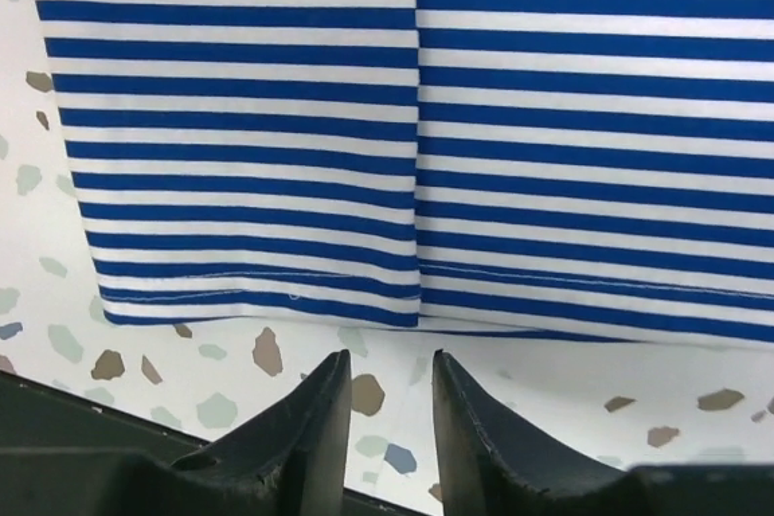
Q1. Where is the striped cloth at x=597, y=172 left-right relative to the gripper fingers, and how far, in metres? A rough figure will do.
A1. 0.06 m right to line up with the striped cloth at x=597, y=172.

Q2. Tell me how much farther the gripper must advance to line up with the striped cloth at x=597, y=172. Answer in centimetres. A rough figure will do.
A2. Something like 5 cm.

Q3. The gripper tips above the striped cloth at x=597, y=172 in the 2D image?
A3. No.

